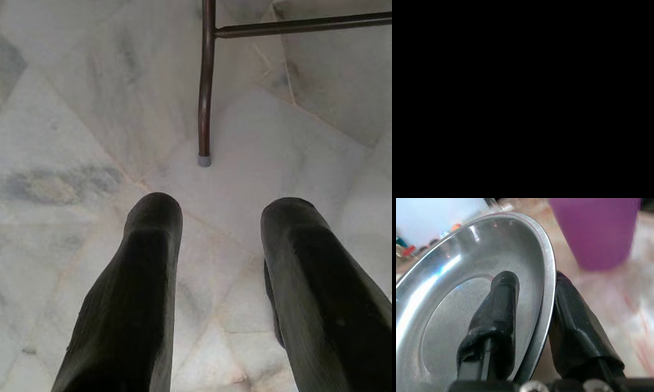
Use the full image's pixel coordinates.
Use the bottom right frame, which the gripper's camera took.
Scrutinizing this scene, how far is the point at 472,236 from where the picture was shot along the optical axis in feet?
0.577

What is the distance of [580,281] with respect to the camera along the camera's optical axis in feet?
0.497

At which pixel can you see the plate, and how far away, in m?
(456, 298), 0.177 m

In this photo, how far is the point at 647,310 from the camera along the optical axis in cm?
10.7

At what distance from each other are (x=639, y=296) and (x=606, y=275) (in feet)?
0.112

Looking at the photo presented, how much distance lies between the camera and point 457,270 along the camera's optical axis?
0.630 ft

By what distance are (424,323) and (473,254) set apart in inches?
3.63

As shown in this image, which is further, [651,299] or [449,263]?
[449,263]

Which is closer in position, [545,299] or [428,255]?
[545,299]

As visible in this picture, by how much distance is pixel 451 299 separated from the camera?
0.593ft

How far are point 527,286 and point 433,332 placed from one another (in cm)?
11.2

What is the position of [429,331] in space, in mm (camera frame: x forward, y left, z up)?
(168, 99, -39)

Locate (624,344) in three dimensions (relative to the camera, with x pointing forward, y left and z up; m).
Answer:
(0.101, -0.062, -0.032)

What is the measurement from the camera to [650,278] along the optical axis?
0.401 feet

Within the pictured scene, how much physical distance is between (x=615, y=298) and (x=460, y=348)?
0.374 ft

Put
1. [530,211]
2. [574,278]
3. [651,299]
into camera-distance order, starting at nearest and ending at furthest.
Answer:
[651,299]
[574,278]
[530,211]

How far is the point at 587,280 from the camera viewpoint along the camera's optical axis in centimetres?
14.8

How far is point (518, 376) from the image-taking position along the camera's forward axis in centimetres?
6.0
